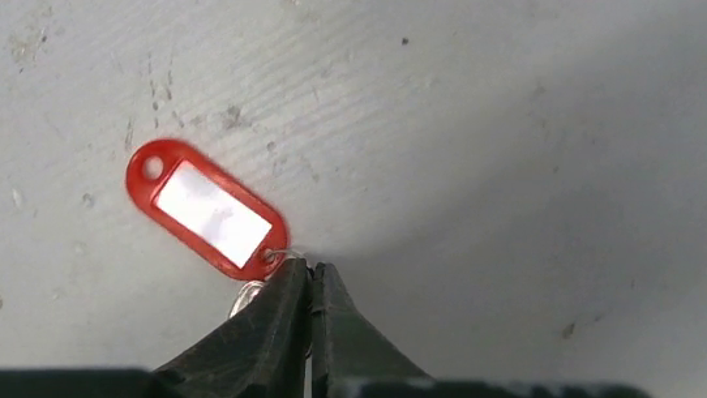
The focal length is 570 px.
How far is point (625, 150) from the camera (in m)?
0.140
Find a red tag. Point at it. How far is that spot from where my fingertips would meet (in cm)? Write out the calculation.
Where the fingertips would meet: at (311, 272), depth ≈ 14.9 cm
Red tag: at (204, 210), depth ≈ 15.4 cm
Ahead = object depth - fingertip depth = 15.4 - 14.9 = 0.5 cm
Right of the fingertips ≈ -2.9 cm
Down from the fingertips ≈ -1.6 cm
Total distance = sqrt(ahead^2 + right^2 + down^2) = sqrt(0.5^2 + (-2.9)^2 + (-1.6)^2) = 3.3 cm
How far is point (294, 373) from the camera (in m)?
0.107
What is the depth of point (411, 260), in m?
0.149
